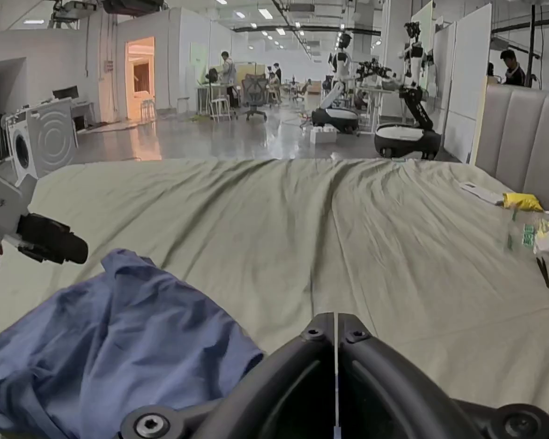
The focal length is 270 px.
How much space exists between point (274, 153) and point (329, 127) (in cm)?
95.3

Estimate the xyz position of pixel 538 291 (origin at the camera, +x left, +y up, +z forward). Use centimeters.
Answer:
(-42.1, -13.3, 27.4)

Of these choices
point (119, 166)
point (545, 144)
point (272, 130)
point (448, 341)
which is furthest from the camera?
point (272, 130)

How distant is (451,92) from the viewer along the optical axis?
8.176ft

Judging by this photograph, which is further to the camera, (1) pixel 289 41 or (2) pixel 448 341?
(1) pixel 289 41

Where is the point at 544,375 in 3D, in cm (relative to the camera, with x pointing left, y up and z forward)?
(-30.4, -20.4, 16.4)

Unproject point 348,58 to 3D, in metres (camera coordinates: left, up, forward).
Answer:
(-0.976, 2.340, 3.279)

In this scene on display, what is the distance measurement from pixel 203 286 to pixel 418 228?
42.0 cm

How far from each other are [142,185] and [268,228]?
490 millimetres

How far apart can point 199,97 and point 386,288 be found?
7.085m

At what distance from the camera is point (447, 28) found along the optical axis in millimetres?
2394

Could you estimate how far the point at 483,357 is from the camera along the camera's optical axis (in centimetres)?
22.2

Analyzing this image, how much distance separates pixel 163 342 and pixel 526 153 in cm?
97.6

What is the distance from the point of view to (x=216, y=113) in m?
5.466

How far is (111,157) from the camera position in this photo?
11.305 feet

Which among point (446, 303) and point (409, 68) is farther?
point (409, 68)

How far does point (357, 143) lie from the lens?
3.260 metres

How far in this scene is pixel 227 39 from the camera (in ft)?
21.084

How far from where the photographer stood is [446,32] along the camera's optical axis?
2.438m

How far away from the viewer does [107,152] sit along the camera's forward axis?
148.30 inches

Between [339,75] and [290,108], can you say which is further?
[290,108]

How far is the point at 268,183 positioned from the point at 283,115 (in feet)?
16.486

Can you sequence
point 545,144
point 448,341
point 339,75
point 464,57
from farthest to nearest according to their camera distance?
1. point 339,75
2. point 464,57
3. point 545,144
4. point 448,341
